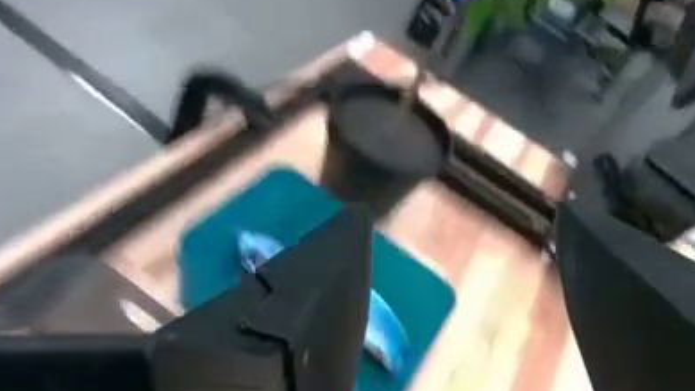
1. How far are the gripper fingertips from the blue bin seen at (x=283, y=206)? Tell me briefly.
roughly 39.3 centimetres
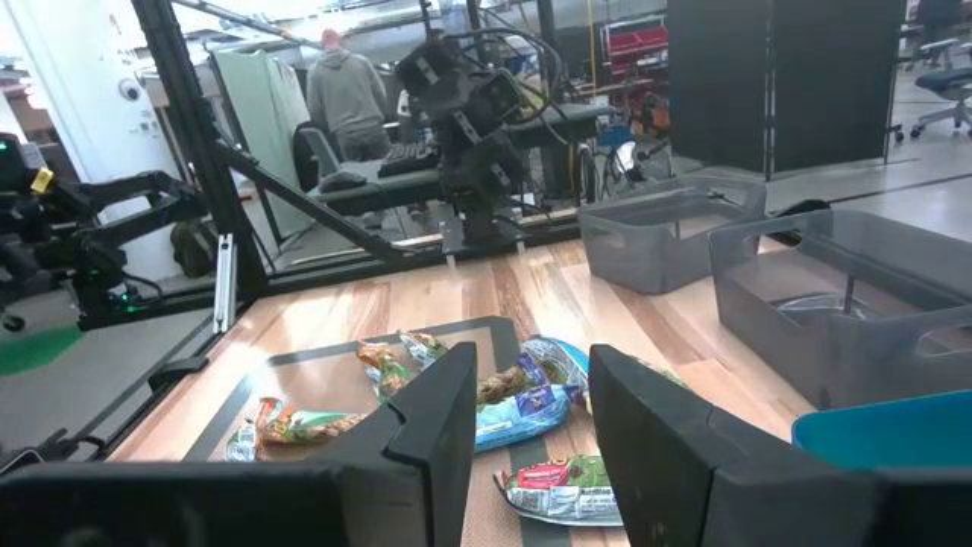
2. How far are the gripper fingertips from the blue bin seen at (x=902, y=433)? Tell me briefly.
roughly 23.7 centimetres
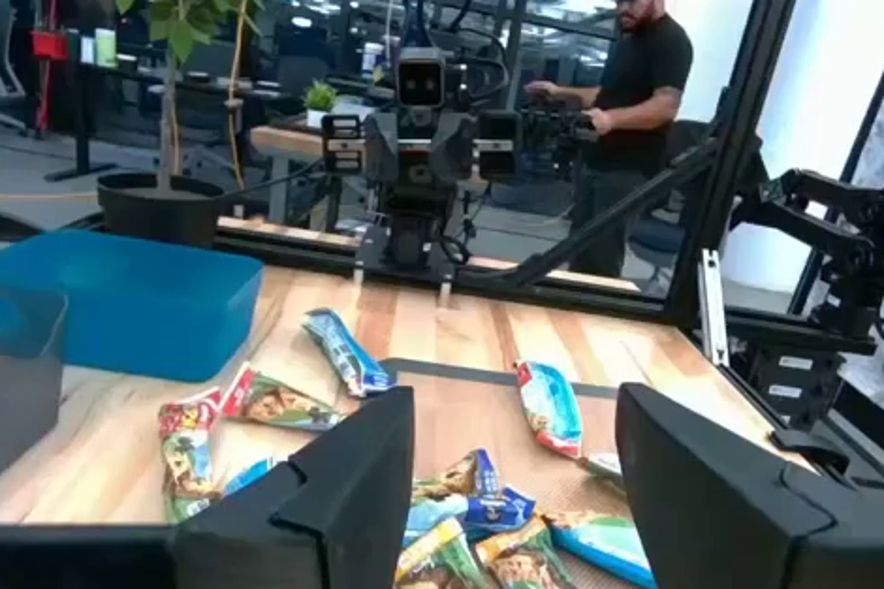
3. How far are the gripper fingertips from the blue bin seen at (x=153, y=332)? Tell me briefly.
roughly 41.2 centimetres
